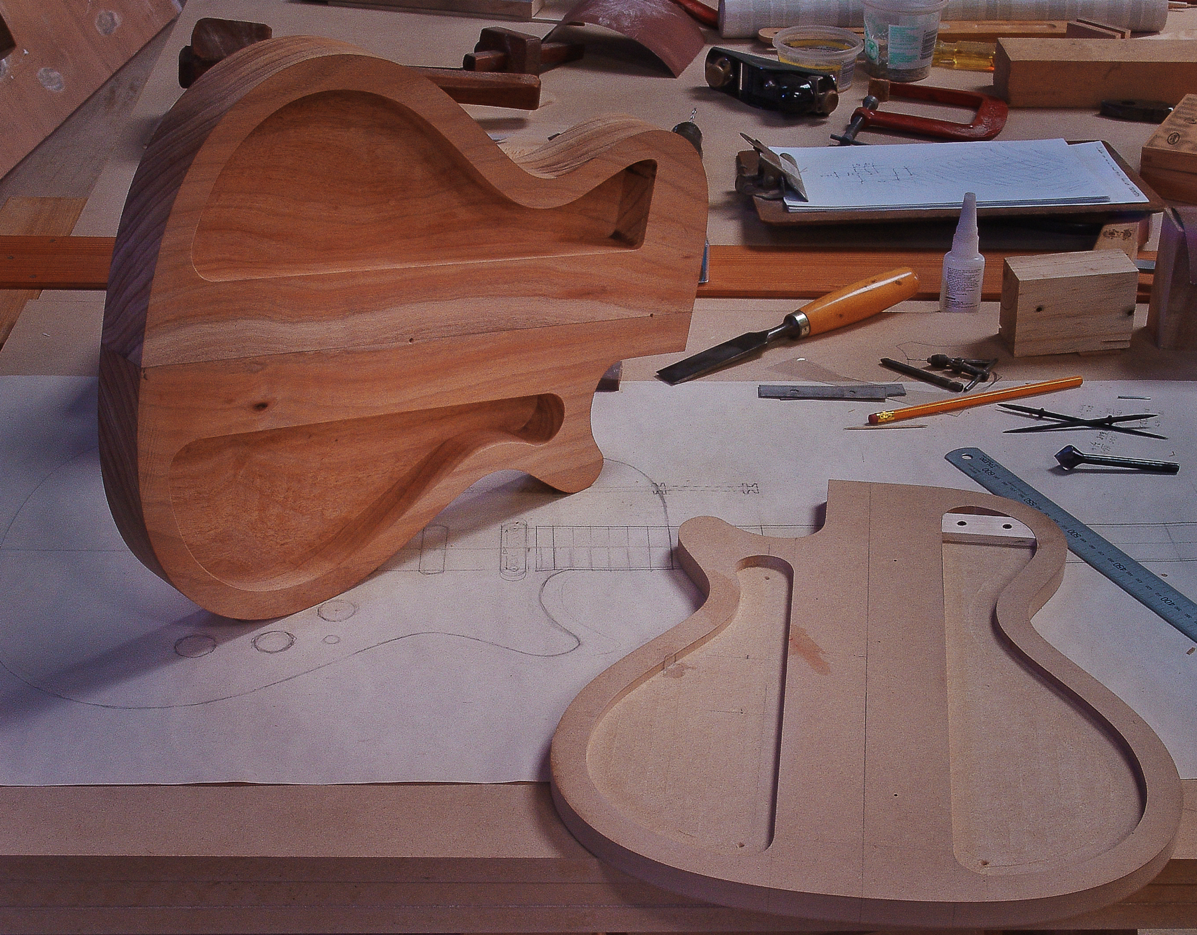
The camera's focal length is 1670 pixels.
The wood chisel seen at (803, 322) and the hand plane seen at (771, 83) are 0.51 meters apart.
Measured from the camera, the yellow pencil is 1.21 meters away.
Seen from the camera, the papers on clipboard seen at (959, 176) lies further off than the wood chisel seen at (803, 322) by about 0.20 meters.
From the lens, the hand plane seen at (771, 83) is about 1.72 meters away.
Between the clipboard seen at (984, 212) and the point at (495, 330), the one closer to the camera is the point at (495, 330).
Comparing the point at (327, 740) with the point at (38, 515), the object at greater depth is the point at (38, 515).
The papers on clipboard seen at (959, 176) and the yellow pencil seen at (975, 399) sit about 0.35 meters from each other.
